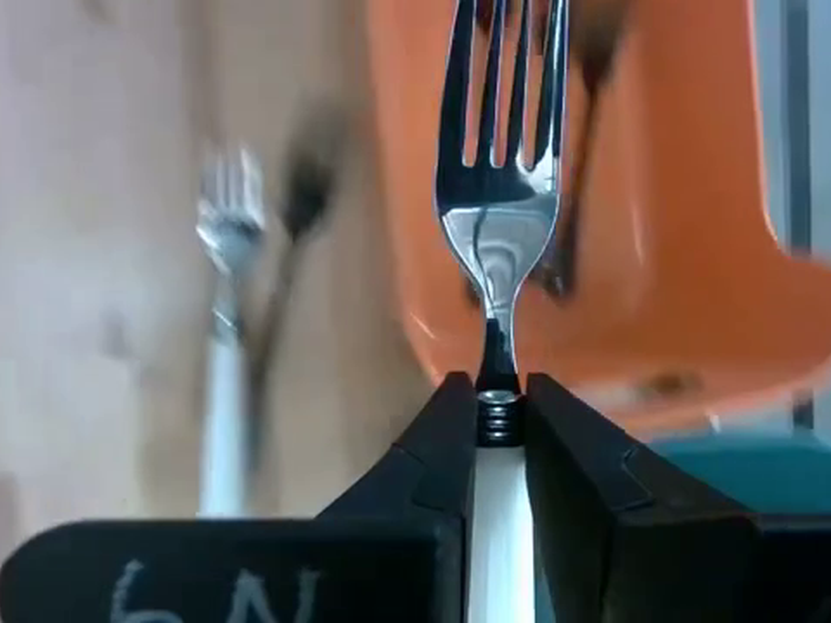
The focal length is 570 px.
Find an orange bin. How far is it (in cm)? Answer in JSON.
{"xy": [710, 326], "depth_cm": 26.2}
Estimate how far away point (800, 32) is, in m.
1.463
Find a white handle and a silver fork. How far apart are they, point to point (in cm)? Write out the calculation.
White handle: pixel (225, 398), depth ≈ 25.1 cm
Silver fork: pixel (496, 199), depth ≈ 9.6 cm
Gap across the image ≈ 12.4 cm
Depth gap = 25.1 - 9.6 = 15.5 cm
Straight-line distance = √(gap across the image² + depth gap²) = √(12.4² + 15.5²) = 19.8 cm
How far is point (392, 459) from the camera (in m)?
0.071
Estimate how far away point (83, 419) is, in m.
0.237
